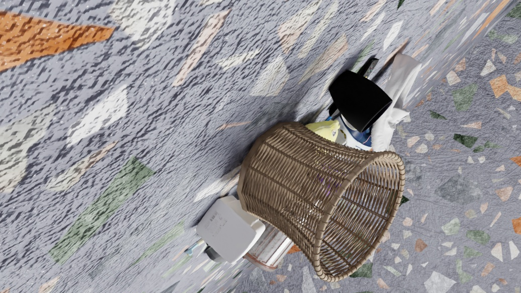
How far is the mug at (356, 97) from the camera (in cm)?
87.3
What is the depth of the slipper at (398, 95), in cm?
113.2
